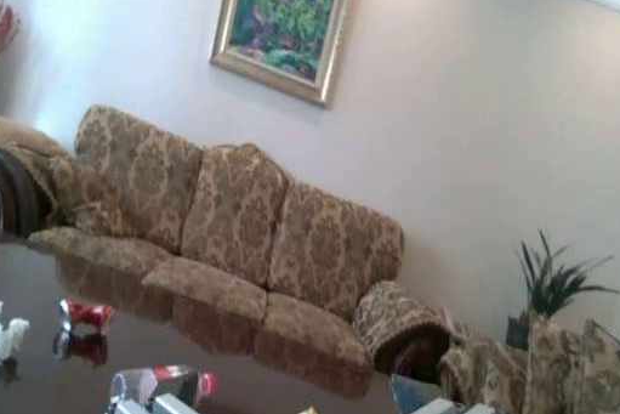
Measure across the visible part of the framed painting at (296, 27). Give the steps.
True span: about 78.9 cm
Edges: (221, 12), (342, 37)
Apparent span = sqrt((342 - 221)^2 + (37 - 12)^2) = 124 px
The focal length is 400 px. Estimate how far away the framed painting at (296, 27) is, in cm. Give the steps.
Depth = focal length * true span / apparent span = 400 * 78.9 / 124 = 254.5 cm
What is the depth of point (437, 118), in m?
2.598
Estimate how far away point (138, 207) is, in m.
2.311
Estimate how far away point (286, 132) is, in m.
2.625
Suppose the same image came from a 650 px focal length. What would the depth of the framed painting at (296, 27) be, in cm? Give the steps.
Depth = focal length * true span / apparent span = 650 * 78.9 / 124 = 413.6 cm
